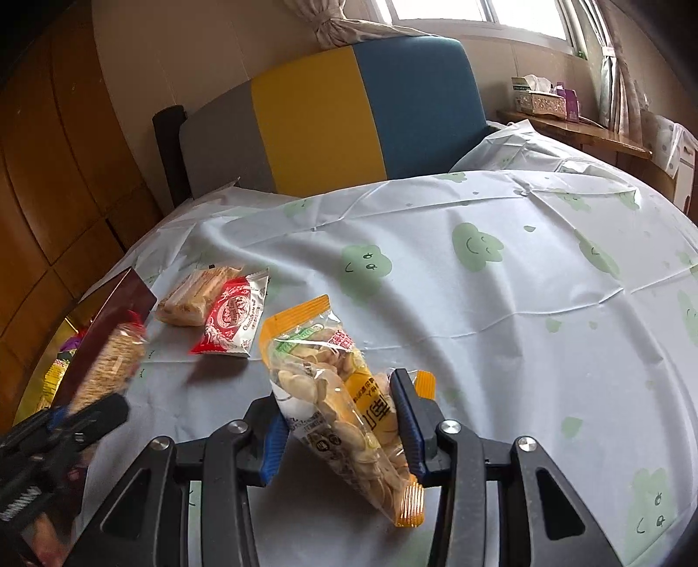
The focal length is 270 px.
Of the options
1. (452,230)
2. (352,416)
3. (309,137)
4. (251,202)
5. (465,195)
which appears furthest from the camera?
(309,137)

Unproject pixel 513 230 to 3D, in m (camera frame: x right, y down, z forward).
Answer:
(0.153, -0.066, 0.196)

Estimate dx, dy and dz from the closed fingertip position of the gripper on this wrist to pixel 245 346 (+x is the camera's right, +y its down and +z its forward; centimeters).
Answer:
(-6.6, -0.9, 4.1)

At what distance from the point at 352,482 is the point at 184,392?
0.449 ft

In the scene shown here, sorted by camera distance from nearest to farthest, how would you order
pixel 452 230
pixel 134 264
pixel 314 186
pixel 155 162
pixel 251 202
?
pixel 452 230 < pixel 134 264 < pixel 251 202 < pixel 314 186 < pixel 155 162

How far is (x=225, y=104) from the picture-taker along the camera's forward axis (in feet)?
2.31

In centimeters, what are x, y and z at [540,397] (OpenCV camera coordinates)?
(9.8, 4.6, 9.9)

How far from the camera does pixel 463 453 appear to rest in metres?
0.06

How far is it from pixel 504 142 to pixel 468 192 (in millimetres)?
489

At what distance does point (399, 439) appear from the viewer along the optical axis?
93 mm

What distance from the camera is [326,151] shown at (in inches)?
29.81

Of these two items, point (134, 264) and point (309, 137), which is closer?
point (134, 264)

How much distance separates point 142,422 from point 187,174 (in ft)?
3.46

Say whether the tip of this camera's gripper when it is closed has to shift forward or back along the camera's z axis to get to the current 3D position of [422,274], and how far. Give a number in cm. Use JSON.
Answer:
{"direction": "forward", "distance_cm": 5.6}

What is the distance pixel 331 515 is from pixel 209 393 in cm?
11.1

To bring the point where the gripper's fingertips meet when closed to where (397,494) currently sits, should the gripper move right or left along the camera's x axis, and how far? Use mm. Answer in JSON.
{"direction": "right", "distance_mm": 20}

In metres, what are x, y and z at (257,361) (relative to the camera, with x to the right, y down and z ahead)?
(-0.056, 0.037, 0.167)

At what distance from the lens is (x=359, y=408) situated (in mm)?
96

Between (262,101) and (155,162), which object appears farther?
(155,162)

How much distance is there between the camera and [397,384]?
0.10 metres

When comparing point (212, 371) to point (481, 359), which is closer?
point (481, 359)

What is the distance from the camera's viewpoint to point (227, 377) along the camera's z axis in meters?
0.16

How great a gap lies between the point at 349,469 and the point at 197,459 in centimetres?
5.5

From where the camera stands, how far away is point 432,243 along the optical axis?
21.0 centimetres

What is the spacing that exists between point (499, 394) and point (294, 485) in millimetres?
108

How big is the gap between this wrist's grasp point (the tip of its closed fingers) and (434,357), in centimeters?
5.0

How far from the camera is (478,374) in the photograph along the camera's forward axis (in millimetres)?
121
